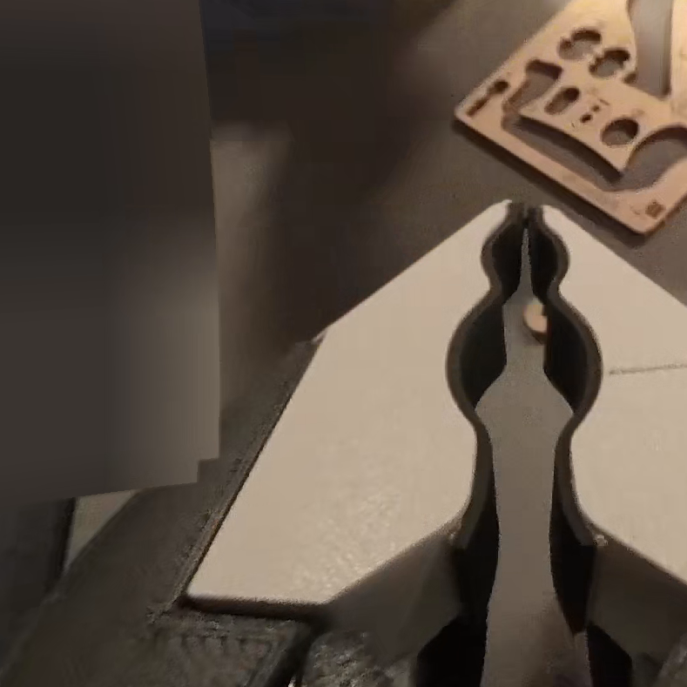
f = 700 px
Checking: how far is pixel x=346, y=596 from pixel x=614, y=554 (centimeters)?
Around 2.6 cm
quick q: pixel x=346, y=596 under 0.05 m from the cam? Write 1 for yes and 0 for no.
0
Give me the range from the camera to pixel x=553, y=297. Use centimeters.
Around 10.0 cm
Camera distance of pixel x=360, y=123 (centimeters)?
Around 25.8 cm
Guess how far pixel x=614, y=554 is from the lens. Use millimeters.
Around 66 mm
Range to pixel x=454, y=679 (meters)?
Around 0.153 m
